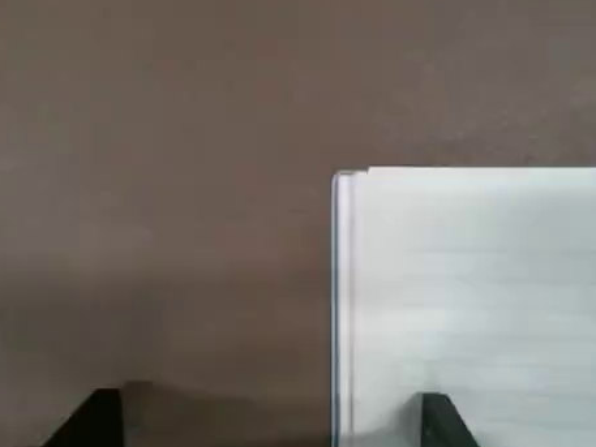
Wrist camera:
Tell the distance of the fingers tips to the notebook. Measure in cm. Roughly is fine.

9

